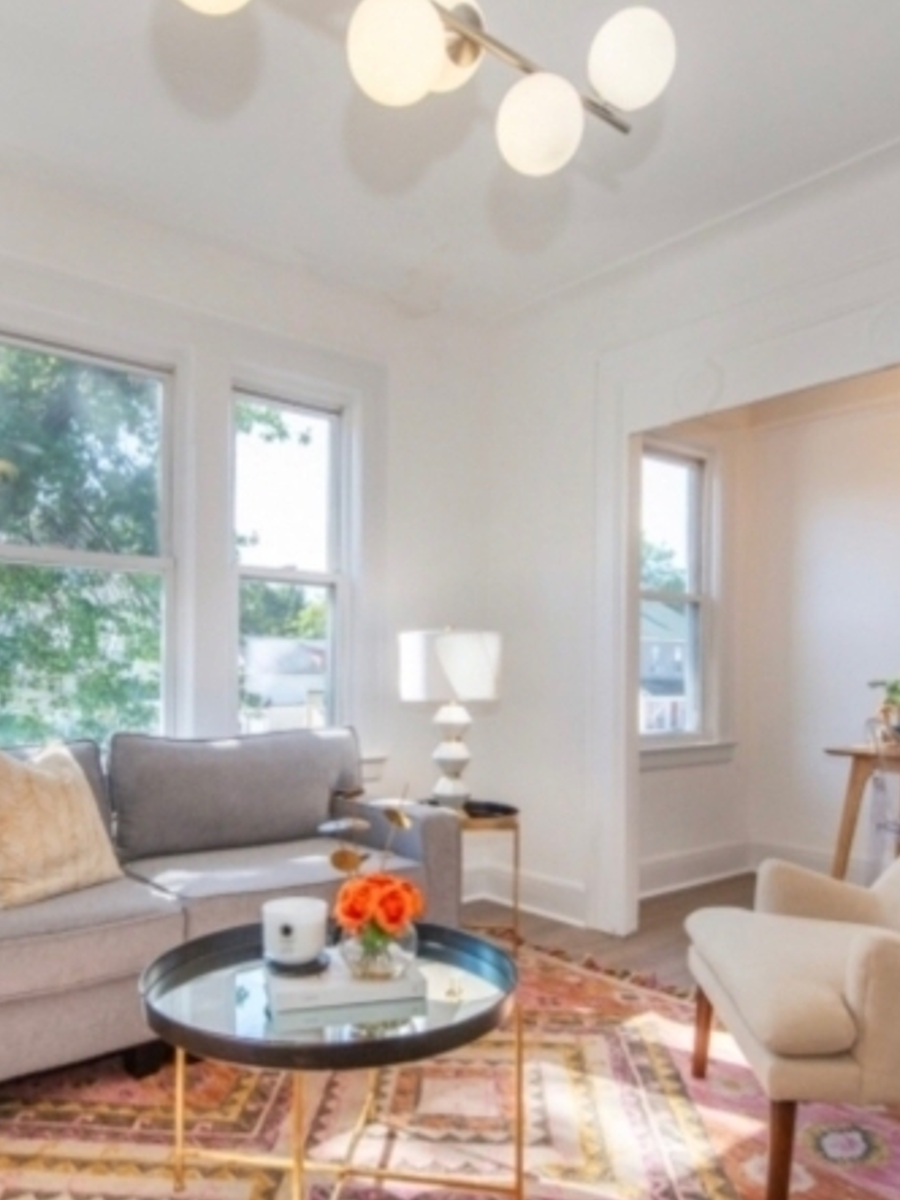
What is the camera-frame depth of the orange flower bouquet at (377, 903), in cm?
180.7
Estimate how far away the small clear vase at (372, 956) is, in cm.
182.4
